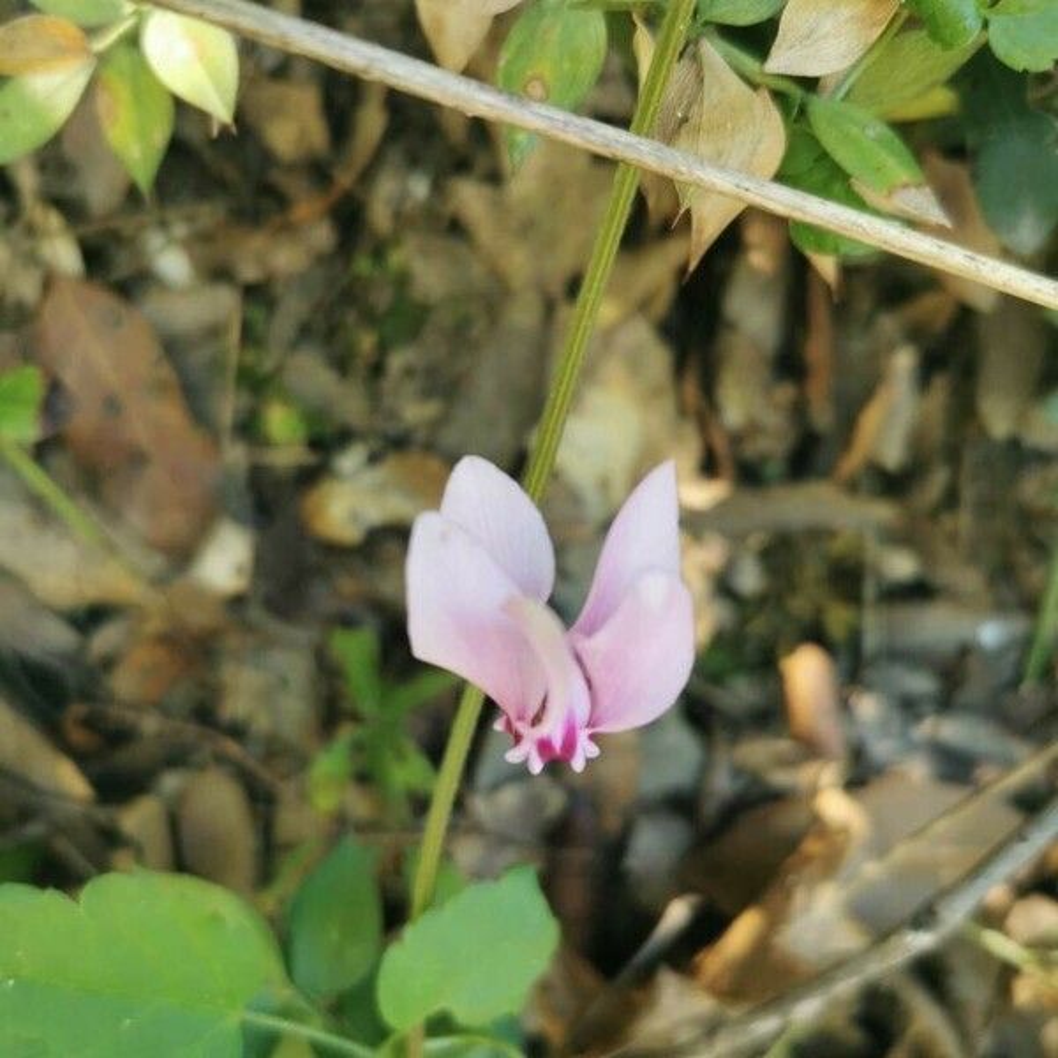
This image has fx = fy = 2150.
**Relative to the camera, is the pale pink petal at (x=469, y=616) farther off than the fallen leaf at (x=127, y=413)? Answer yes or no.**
No

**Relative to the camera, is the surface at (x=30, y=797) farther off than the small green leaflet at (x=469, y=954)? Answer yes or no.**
Yes

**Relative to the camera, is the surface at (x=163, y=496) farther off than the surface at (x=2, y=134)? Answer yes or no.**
Yes

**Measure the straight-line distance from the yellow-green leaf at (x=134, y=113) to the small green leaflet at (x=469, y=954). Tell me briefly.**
I'd say 78mm.

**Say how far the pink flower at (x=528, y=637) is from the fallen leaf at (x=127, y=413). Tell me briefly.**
About 82mm.

